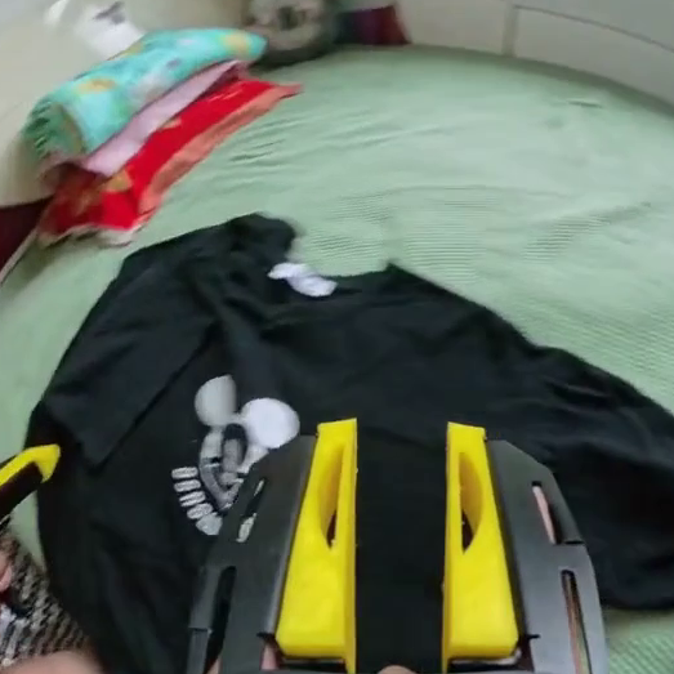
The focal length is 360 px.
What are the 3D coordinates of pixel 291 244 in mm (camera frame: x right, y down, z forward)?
(-55, -110, 436)

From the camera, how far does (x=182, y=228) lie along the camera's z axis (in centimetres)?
59.9

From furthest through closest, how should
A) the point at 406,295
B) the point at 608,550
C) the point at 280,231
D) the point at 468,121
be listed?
the point at 468,121, the point at 280,231, the point at 406,295, the point at 608,550

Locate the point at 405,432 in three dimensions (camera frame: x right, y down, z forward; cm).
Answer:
(5.6, 7.7, 28.7)

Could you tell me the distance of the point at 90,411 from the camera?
35.7 cm

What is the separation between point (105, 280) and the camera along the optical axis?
57.5 centimetres

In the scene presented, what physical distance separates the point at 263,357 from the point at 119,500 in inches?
8.05

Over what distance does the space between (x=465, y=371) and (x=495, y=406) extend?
0.042m

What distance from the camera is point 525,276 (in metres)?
0.354

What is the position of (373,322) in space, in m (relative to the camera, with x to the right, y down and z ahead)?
(0.035, -0.014, 0.358)

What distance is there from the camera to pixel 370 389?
31.8 centimetres

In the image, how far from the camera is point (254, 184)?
616 mm

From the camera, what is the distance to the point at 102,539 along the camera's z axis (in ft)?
0.958

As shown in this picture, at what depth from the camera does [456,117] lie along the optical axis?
638mm

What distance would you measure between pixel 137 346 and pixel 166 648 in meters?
0.307

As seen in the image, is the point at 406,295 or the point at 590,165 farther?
the point at 590,165

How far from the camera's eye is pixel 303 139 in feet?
2.257

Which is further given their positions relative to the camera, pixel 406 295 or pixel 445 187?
pixel 445 187

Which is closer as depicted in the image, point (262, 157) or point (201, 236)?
point (201, 236)

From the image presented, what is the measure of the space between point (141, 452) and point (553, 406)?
0.387 m

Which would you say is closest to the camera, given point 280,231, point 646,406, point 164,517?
point 646,406

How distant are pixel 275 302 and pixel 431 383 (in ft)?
0.597

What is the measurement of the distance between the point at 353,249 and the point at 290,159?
327mm
